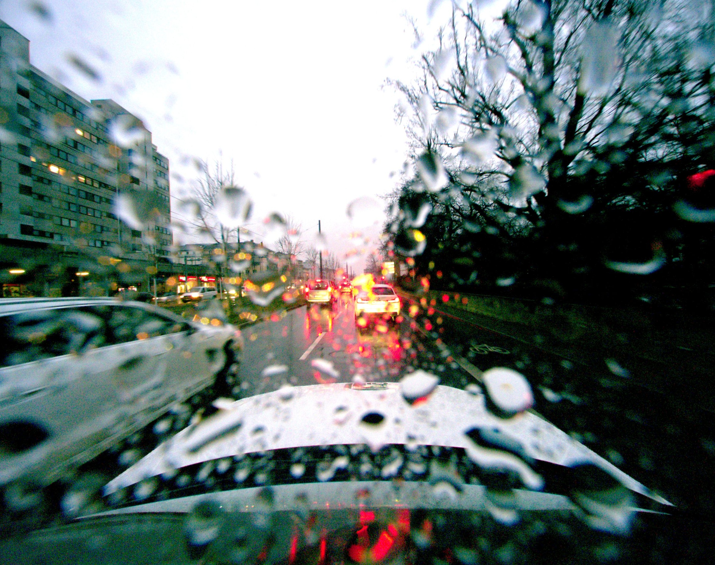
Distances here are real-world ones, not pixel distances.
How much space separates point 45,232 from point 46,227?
777 mm

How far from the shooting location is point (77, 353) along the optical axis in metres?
2.07

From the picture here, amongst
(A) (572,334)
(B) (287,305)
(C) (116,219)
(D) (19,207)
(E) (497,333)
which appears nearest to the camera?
(A) (572,334)

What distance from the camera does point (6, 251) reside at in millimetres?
25974

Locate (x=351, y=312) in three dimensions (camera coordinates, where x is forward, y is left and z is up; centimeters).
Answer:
(1001, 40, -116)

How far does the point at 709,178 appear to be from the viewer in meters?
5.46

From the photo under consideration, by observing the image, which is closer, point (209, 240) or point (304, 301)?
point (209, 240)

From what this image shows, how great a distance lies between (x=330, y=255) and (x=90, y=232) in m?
44.9

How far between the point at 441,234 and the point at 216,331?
22.1m

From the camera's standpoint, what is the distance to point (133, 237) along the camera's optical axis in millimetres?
54905

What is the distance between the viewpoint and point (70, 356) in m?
2.05

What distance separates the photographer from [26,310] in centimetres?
190

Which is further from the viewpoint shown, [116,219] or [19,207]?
[116,219]

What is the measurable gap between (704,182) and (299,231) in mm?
20253

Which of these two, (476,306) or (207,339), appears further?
(476,306)

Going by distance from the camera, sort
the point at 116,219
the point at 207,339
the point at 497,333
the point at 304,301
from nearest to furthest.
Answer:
1. the point at 207,339
2. the point at 497,333
3. the point at 304,301
4. the point at 116,219

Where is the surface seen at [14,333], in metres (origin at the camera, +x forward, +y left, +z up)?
(1.77, 2.30, -0.35)

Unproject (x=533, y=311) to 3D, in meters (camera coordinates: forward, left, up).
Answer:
(7.44, -4.75, -0.84)

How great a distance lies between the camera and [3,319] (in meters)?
1.73

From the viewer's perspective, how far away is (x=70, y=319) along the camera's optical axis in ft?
6.93

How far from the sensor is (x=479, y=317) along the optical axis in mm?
11065

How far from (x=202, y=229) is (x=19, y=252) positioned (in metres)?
31.9

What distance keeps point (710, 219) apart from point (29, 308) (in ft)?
33.6
